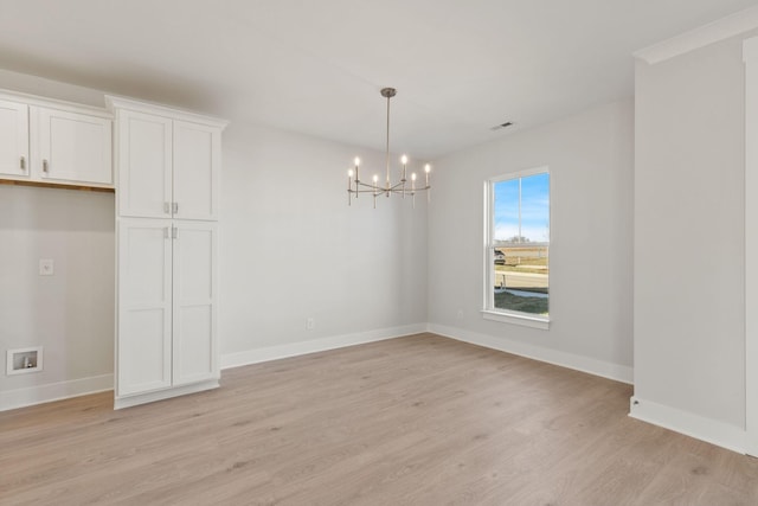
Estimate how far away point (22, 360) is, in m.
2.99
